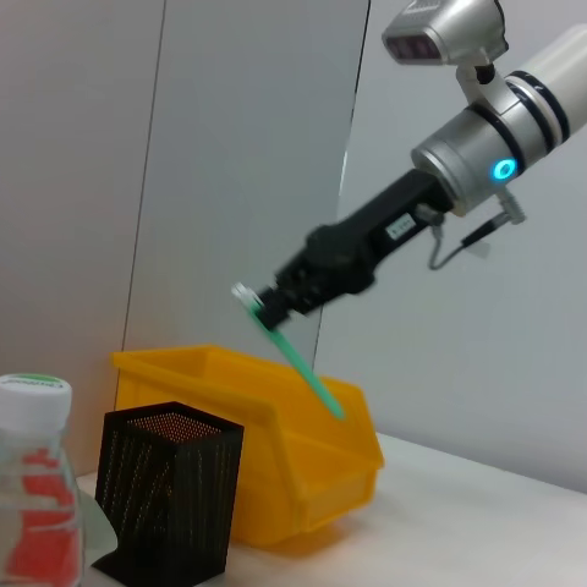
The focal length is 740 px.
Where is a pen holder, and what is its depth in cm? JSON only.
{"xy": [170, 455], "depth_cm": 48.2}
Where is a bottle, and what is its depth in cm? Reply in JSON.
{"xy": [14, 528], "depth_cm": 30.4}
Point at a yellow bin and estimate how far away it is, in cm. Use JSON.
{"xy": [310, 464], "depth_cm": 69.5}
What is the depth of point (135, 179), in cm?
68.2
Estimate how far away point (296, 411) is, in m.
0.711
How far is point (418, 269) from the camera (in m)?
1.002
